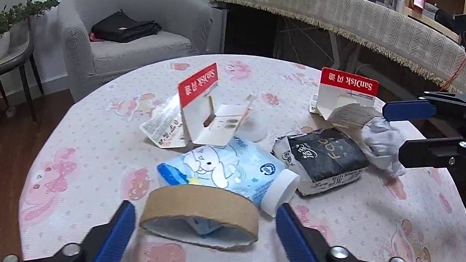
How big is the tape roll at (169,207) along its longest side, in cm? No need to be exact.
Somewhere around 6 centimeters.
